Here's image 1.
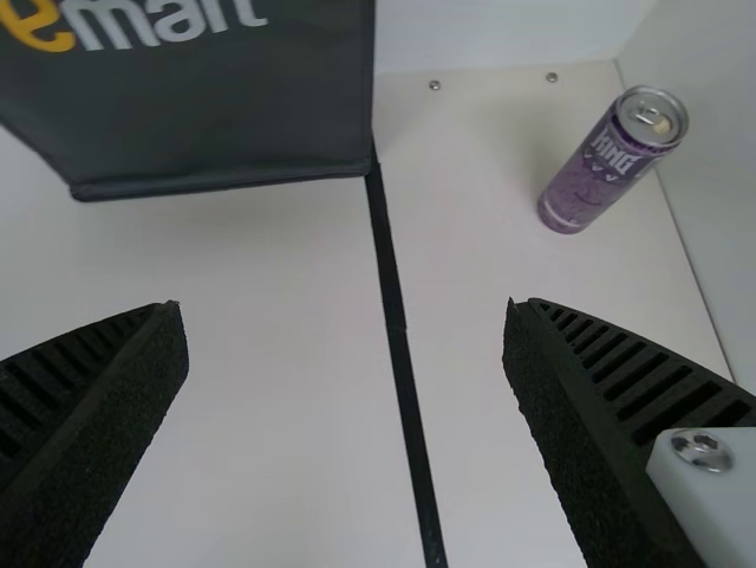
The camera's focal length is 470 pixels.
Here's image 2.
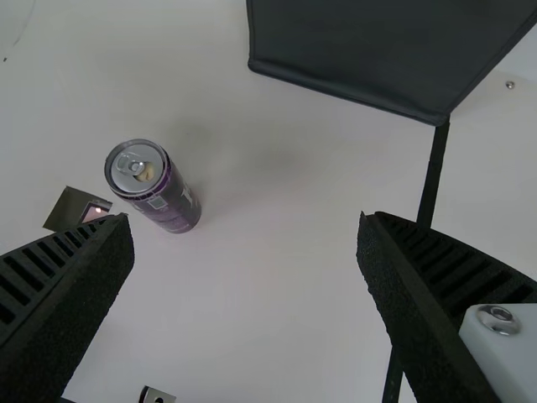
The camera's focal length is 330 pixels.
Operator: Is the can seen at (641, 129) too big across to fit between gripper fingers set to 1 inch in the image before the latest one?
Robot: yep
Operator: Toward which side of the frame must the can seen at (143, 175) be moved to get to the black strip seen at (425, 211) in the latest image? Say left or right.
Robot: right
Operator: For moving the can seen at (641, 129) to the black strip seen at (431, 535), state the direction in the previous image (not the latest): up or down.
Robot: down
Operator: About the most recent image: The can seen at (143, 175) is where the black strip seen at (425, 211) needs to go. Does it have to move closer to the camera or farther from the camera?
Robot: closer
